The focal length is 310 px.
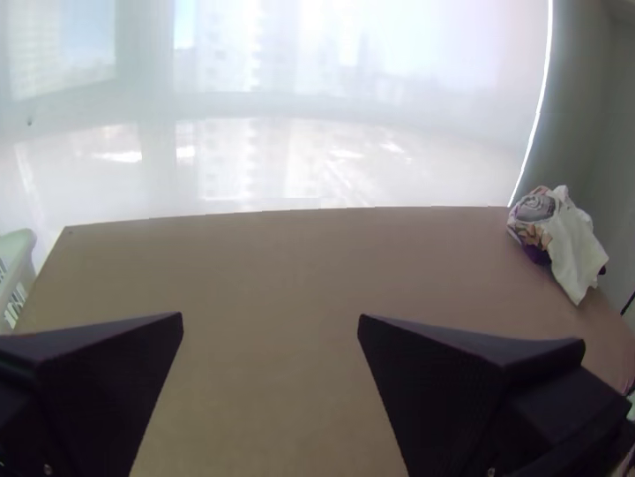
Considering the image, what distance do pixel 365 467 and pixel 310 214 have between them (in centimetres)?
45.4

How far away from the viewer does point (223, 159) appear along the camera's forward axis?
700 millimetres

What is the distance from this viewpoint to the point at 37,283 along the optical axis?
0.310 m

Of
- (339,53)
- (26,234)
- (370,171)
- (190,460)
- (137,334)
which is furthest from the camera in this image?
(370,171)

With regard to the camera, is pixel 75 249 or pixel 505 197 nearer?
pixel 75 249

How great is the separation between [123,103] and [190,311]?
0.518m

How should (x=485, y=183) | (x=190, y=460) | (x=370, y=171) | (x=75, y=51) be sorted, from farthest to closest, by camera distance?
(x=485, y=183)
(x=370, y=171)
(x=75, y=51)
(x=190, y=460)

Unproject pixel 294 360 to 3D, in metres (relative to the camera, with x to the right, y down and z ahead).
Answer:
(-0.023, 0.134, 0.316)

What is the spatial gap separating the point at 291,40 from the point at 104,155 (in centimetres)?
52.2

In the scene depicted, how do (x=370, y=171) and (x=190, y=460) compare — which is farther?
(x=370, y=171)

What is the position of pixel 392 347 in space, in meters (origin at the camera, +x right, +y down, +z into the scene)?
(0.024, 0.033, 0.088)

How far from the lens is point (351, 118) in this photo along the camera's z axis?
2.462ft

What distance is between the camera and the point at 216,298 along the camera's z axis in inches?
14.65

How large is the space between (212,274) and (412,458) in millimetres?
382

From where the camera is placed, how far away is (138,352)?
6.7 cm

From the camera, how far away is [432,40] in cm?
68.4

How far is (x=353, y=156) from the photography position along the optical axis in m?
0.813

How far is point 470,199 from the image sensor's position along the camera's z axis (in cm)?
104.6

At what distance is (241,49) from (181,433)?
2.292 ft

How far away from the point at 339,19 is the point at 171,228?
0.612 m

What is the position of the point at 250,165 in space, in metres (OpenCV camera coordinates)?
(-0.163, -0.183, 0.732)

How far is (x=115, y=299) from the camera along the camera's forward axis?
33.0 cm
